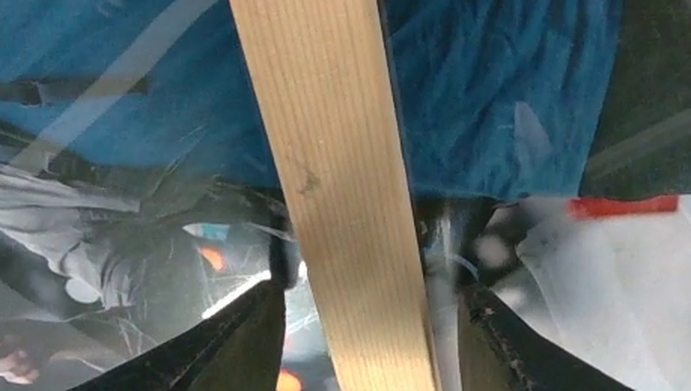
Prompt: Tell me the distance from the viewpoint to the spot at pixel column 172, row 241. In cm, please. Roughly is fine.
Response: 15 centimeters

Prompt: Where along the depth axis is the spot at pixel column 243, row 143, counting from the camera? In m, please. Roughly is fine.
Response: 0.14 meters

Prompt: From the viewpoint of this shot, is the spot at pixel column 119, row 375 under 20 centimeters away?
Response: Yes

